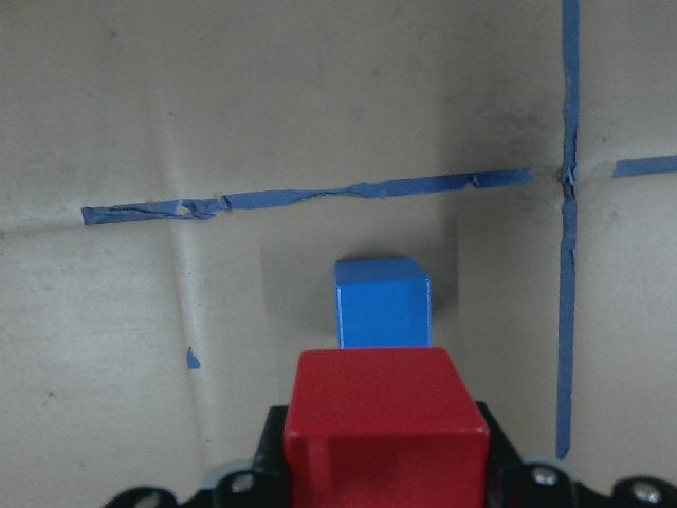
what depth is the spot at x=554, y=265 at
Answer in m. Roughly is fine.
0.31 meters
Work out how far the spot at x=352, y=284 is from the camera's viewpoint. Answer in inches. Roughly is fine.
10 inches
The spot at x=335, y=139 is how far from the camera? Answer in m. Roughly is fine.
0.28 meters
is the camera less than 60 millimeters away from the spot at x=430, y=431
no
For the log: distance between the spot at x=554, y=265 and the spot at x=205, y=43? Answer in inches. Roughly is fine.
10 inches
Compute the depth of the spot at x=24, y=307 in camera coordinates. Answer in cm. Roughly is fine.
30 centimeters
